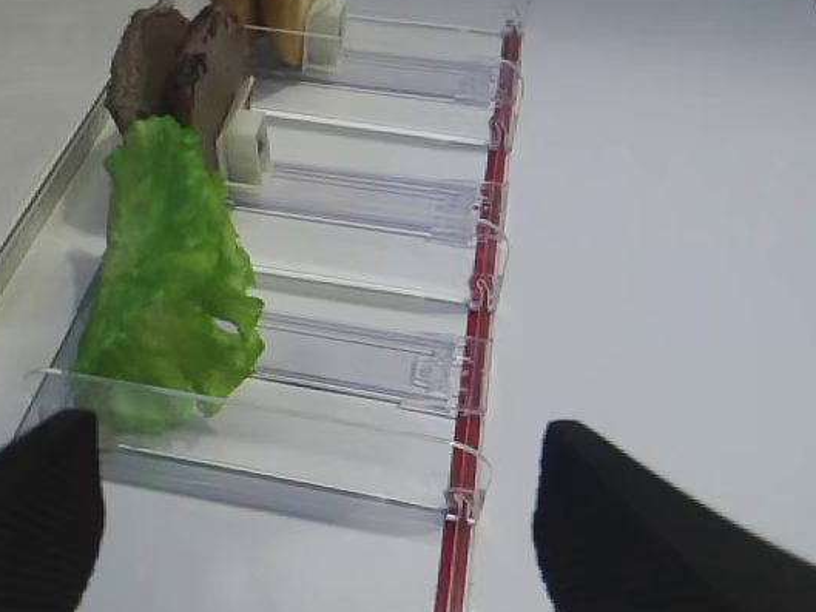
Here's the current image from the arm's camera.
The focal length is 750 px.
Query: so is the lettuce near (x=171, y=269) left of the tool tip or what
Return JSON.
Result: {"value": true}
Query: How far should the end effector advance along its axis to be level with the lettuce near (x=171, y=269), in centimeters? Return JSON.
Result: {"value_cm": 15.9}
